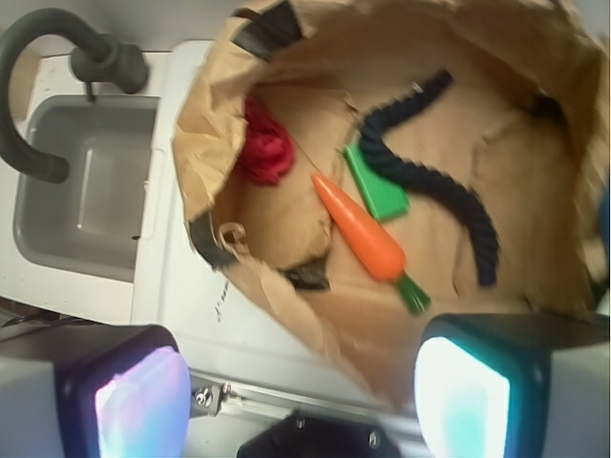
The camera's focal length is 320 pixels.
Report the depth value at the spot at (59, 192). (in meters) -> 0.350 m
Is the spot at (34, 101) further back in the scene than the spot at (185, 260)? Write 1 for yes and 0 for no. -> 1
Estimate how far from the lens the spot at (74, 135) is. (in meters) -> 0.354 m
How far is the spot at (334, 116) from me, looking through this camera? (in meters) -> 0.251 m
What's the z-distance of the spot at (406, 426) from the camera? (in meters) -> 0.238 m
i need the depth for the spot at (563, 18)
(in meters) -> 0.154 m
